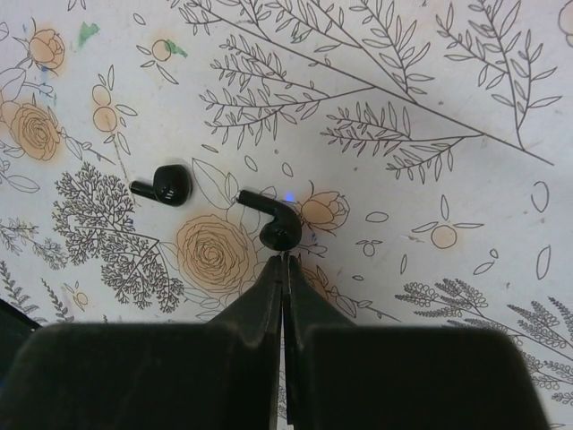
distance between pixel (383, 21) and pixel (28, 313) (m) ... 0.25
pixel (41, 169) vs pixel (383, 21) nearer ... pixel (383, 21)
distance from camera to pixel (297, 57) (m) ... 0.13
